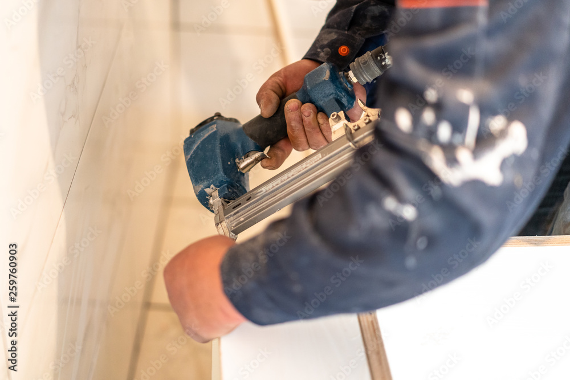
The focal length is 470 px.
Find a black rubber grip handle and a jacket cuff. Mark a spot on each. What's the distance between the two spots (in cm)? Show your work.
Black rubber grip handle: at (268, 126), depth ~ 54.0 cm
Jacket cuff: at (333, 47), depth ~ 56.4 cm
Gap in the image plane ~ 12.3 cm
Depth gap = 56.4 - 54.0 = 2.4 cm
Total distance = sqrt(gap in the image plane**2 + depth gap**2) = sqrt(12.3**2 + 2.4**2) = 12.5 cm
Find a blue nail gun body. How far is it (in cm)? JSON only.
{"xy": [240, 142], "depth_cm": 54.2}
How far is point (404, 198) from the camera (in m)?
0.296
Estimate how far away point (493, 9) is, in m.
0.288
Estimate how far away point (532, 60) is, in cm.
29.3
